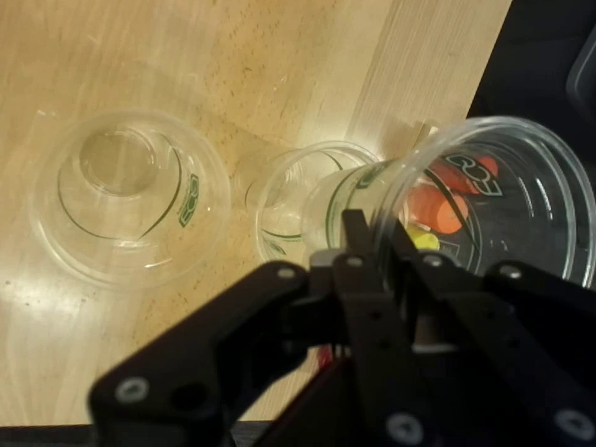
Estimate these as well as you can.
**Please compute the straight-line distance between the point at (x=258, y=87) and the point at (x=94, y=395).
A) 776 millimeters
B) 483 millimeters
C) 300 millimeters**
C

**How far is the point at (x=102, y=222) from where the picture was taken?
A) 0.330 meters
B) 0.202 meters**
A

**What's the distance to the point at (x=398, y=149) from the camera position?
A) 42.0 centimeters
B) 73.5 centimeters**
A

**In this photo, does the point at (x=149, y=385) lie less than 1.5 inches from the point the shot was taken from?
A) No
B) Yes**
A

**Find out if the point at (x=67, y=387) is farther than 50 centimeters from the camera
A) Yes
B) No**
B

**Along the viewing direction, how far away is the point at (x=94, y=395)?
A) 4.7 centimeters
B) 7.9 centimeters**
B

